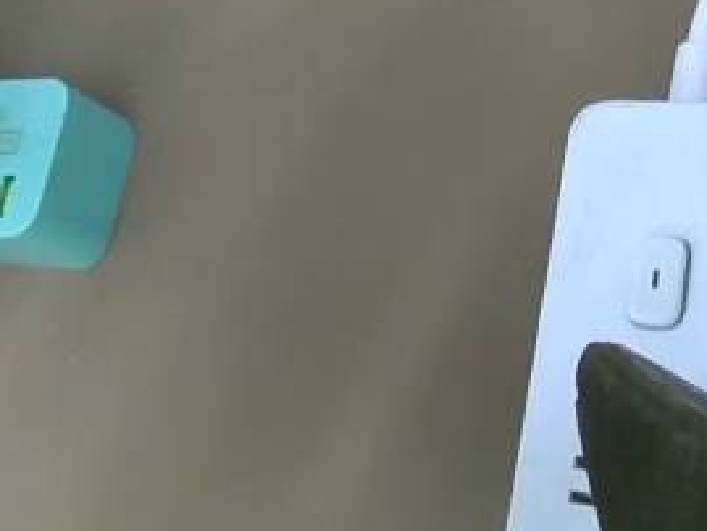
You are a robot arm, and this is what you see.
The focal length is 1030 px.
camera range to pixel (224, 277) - 27.9cm
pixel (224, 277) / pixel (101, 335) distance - 4.3cm
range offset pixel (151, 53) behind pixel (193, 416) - 4.6cm
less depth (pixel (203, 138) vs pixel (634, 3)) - pixel (634, 3)
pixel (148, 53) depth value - 31.6cm
